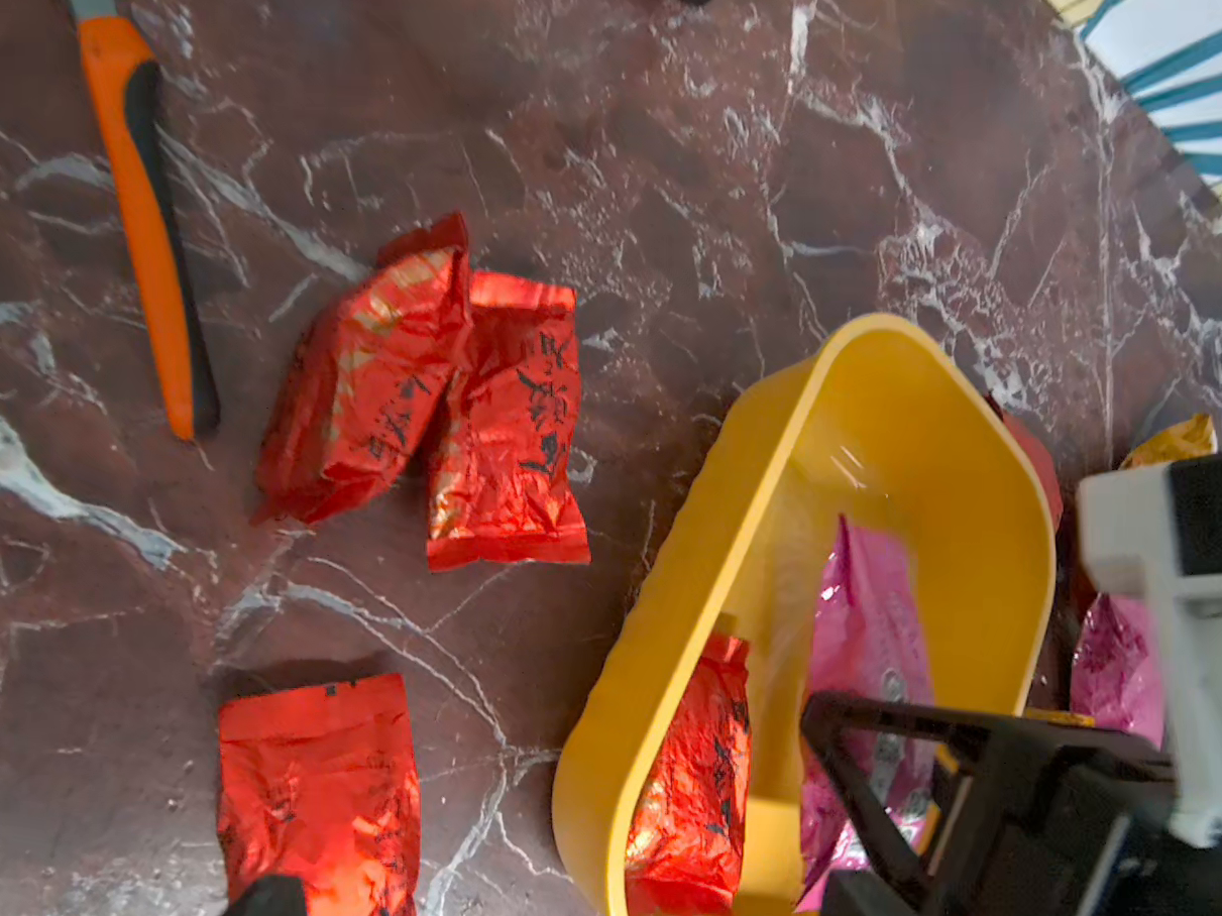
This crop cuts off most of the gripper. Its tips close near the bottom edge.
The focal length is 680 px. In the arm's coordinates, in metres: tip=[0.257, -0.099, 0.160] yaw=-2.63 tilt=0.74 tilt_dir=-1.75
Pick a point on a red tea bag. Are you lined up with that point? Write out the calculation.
Red tea bag: pixel (318, 833)
Where the gripper would land if lowered straight down: (347, 722)
Offset right in the picture ≈ -0.009 m
Offset up in the picture ≈ -0.027 m
Picture right, in the arm's axes = (cos(yaw), sin(yaw)) = (cos(-2.63), sin(-2.63)) = (-0.872, -0.490)
Picture up, in the arm's axes = (-sin(yaw), cos(yaw)) = (0.490, -0.872)
Move = offset right × picture right + offset up × picture up = -0.009 × (-0.872, -0.490) + (-0.027) × (0.490, -0.872) = (-0.005, 0.028) m
Goal = tip + move = (0.257, -0.099) + (-0.005, 0.028) = (0.252, -0.071) m
Distance to move = √((-0.005)² + 0.028²) = 0.028 m
Lined up (within 0.02 m)? 0.028 ≥ 0.02, so no
